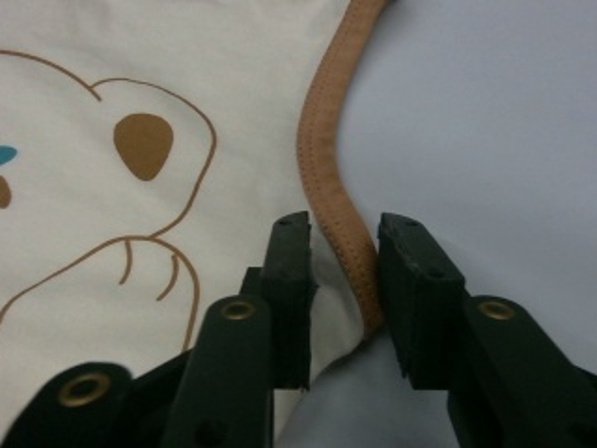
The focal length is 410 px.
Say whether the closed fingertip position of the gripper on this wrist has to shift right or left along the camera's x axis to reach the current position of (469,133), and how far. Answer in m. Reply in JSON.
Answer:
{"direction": "right", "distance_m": 0.044}

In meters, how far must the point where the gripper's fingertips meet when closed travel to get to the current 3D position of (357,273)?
0.021

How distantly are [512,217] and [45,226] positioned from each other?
0.130m

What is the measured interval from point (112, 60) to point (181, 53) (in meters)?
0.027

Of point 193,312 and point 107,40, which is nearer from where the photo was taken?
point 193,312

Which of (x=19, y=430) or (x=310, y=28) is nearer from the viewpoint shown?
(x=19, y=430)

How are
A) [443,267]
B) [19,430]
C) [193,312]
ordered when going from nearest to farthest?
[19,430], [443,267], [193,312]

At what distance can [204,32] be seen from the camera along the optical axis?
15.5 cm

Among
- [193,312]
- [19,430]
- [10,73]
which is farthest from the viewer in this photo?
[10,73]

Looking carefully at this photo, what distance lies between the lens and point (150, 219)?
10.9 centimetres

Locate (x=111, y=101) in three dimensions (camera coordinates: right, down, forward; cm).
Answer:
(-6.3, -4.1, 13.9)

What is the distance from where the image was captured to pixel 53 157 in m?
0.123

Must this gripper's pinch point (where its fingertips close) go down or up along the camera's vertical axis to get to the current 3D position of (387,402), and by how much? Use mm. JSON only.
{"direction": "down", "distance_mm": 37}

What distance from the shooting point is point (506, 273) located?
11.0 cm

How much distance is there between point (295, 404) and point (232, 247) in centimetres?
4.2

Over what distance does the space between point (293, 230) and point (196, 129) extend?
57mm

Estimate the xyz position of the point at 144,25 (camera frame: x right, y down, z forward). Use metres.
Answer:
(-0.062, -0.080, 0.164)

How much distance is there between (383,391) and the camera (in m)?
0.100

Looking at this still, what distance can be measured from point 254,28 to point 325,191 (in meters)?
0.090

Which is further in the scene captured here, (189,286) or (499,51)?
(499,51)

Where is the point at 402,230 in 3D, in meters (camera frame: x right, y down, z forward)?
(0.022, 0.001, 0.086)

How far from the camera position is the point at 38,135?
5.08 inches

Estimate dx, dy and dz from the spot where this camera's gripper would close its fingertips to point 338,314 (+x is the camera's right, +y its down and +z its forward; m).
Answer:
(-0.003, 0.014, -0.023)

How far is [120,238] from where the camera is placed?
0.346ft

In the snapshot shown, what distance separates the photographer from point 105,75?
14.8 cm

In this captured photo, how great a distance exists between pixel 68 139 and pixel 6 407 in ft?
0.253

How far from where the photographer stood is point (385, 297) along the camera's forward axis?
8.6cm
